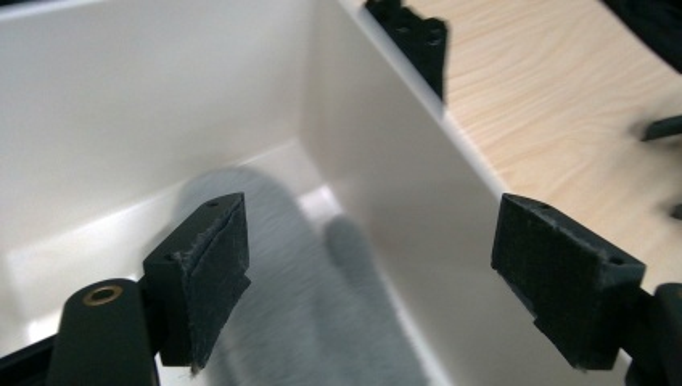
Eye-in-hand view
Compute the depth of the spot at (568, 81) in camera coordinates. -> ~0.385 meters
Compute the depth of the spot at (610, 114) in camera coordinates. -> ~0.372 meters
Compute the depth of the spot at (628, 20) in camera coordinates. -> ~0.452 meters
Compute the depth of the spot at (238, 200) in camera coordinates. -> ~0.095 meters
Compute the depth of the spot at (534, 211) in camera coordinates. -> ~0.085 meters
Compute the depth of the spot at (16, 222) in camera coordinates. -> ~0.202 meters
